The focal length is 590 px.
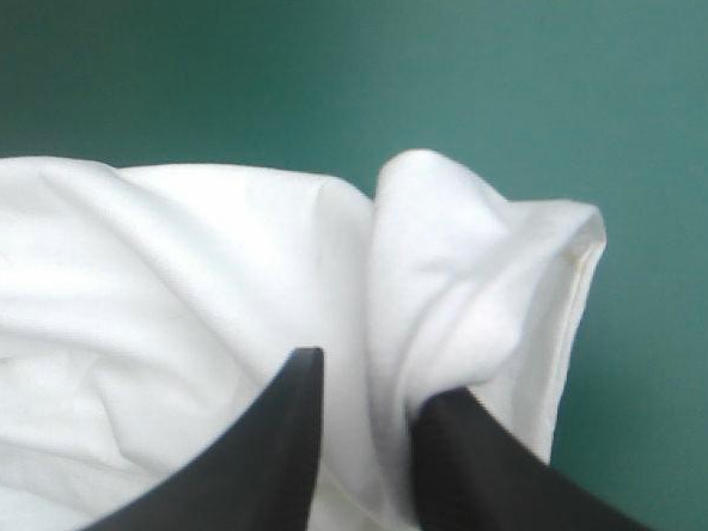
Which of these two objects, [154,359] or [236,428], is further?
[154,359]

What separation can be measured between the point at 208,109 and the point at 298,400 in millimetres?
148

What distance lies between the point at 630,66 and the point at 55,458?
0.737 feet

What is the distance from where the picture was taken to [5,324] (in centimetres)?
20.2

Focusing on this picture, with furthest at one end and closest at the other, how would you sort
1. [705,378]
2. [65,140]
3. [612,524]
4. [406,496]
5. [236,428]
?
[65,140] → [705,378] → [406,496] → [236,428] → [612,524]

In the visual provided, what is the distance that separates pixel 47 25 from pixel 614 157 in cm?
21.7

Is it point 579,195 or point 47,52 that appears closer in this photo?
point 579,195

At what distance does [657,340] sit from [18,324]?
0.202 meters

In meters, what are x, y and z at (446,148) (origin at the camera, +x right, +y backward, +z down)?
(0.030, -0.192, -0.038)

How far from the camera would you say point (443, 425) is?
90 millimetres

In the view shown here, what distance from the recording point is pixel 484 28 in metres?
0.191

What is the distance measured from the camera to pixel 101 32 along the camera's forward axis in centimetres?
22.7

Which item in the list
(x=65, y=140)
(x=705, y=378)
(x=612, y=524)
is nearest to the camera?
(x=612, y=524)

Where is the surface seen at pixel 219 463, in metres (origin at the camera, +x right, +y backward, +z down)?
(-0.017, -0.079, 0.026)

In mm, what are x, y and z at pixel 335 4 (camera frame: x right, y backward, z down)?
(-7, -204, -92)

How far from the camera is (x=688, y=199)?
175 mm

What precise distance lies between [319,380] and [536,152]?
114 millimetres

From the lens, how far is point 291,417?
91mm

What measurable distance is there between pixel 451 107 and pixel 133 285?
12.0 cm

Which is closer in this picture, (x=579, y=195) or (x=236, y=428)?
(x=236, y=428)

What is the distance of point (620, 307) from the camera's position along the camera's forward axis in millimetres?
178

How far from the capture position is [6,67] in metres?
0.236

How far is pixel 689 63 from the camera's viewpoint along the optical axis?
0.176m
